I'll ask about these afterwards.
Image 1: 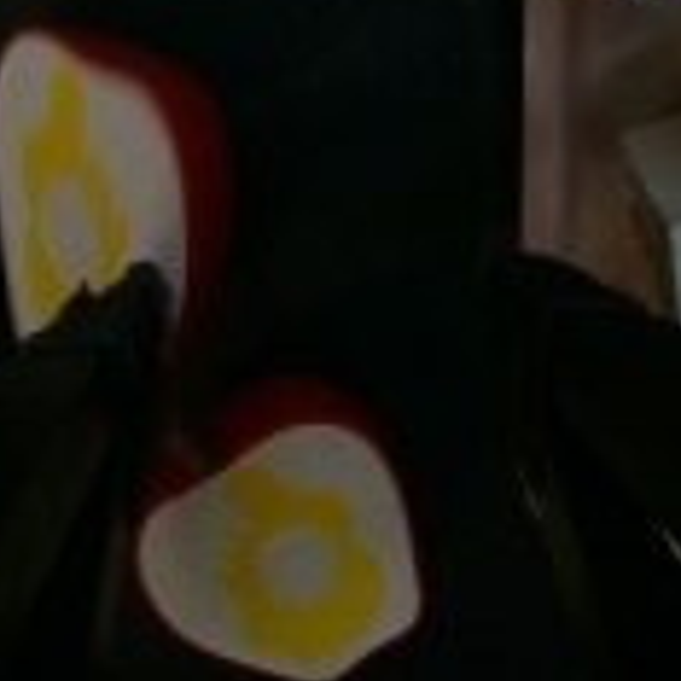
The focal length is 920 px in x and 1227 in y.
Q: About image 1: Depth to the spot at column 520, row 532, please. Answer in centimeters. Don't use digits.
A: twenty-one centimetres
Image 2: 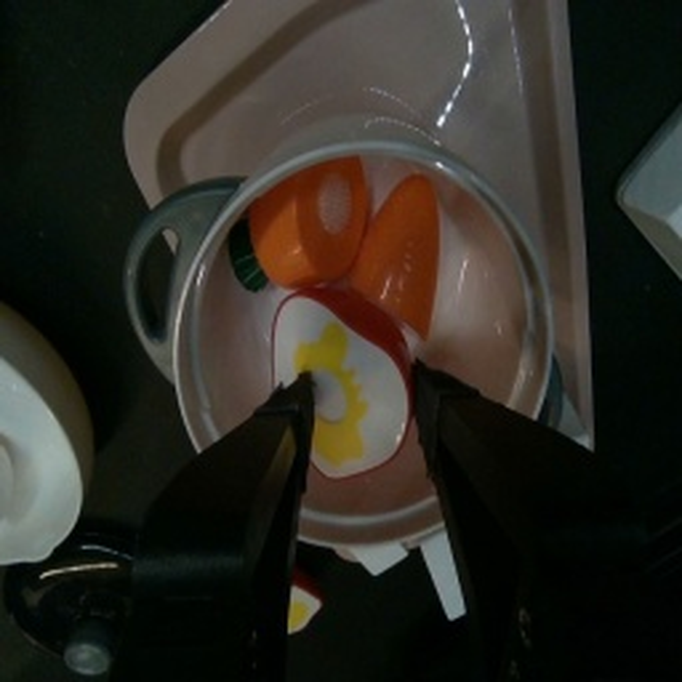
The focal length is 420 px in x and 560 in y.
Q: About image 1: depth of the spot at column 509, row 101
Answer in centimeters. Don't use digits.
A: eighteen centimetres
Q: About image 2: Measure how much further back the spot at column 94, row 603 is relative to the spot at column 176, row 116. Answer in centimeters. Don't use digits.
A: eleven centimetres
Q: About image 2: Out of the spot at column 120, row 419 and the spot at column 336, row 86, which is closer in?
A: the spot at column 336, row 86
